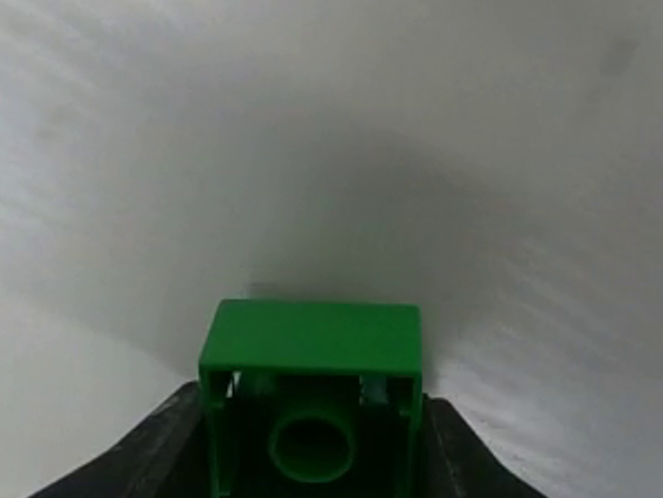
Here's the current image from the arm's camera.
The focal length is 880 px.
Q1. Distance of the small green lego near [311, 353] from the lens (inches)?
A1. 5.1in

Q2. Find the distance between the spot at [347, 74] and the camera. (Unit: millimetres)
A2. 132mm

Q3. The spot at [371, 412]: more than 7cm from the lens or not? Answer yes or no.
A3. yes

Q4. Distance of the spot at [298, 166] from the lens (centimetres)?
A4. 13.8cm

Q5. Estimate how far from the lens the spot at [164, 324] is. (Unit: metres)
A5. 0.150m

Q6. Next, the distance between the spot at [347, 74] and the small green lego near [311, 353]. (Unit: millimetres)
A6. 42mm

